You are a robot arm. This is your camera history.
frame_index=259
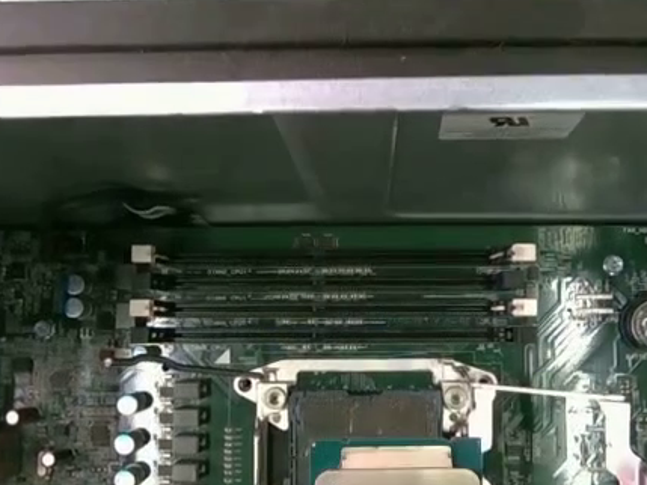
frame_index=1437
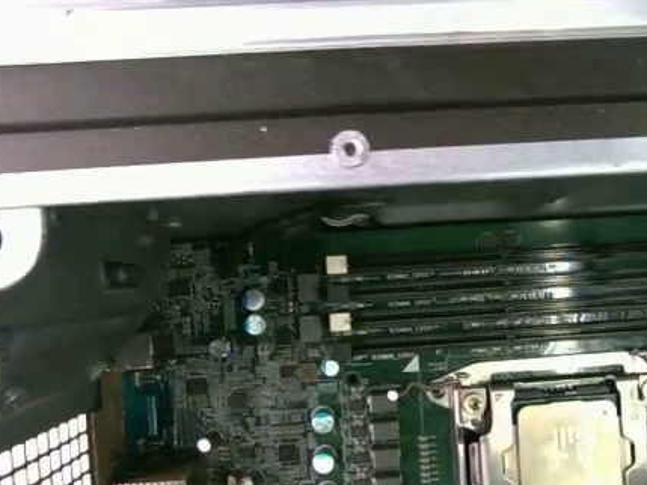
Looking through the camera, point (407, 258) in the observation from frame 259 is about 23.5 cm away.
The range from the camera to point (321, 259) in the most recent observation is 22.4 cm.
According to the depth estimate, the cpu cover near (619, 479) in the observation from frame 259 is 17.3 cm from the camera.
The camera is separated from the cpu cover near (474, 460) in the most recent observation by 21.5 cm.
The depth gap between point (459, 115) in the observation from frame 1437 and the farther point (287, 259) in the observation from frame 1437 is 14.9 cm.
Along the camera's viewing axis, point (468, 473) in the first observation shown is 14.3 cm out.
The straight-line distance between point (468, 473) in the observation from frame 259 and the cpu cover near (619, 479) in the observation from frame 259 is 6.5 cm.
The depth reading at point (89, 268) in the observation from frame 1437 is 13.1 cm.
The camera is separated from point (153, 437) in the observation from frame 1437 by 22.0 cm.
